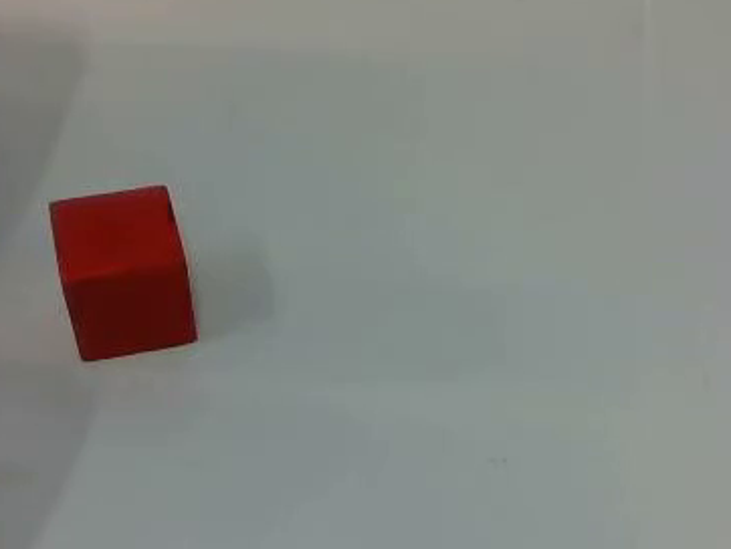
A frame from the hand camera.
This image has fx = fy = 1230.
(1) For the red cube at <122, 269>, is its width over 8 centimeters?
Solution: No.
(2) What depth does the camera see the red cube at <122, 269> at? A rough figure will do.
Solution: 0.49 meters.
